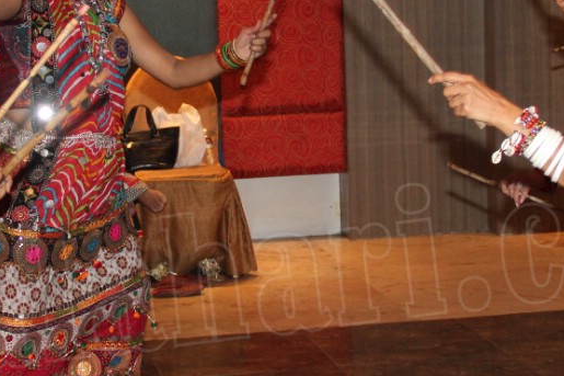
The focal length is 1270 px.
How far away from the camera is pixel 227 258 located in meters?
5.86

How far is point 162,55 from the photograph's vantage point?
374cm

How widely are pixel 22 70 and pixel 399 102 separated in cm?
335

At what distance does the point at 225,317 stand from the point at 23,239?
74.4 inches

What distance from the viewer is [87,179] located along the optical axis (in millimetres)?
3440

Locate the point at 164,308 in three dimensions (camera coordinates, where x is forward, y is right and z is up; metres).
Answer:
(5.34, -0.49, -0.50)

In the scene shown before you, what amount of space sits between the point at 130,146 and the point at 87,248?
2.29m

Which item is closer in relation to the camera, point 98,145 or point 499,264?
point 98,145

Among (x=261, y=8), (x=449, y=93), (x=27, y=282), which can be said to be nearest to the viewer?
(x=449, y=93)

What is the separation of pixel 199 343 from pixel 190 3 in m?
2.10

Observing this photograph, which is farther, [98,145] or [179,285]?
[179,285]

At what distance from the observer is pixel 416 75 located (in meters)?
6.46

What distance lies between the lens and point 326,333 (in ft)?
16.0

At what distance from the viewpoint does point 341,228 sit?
6.68 meters

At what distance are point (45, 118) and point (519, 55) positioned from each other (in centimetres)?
365

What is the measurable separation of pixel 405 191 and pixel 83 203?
333cm

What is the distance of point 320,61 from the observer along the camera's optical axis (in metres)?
6.47

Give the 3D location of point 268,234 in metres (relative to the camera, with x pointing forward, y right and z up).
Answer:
(6.65, -0.07, -0.24)

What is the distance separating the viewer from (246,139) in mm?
6486

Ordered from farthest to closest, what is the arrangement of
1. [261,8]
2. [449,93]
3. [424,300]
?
[261,8]
[424,300]
[449,93]

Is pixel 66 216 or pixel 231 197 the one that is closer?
pixel 66 216

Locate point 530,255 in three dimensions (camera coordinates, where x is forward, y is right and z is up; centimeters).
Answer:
(608, 118, -32)

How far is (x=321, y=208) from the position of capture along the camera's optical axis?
670cm
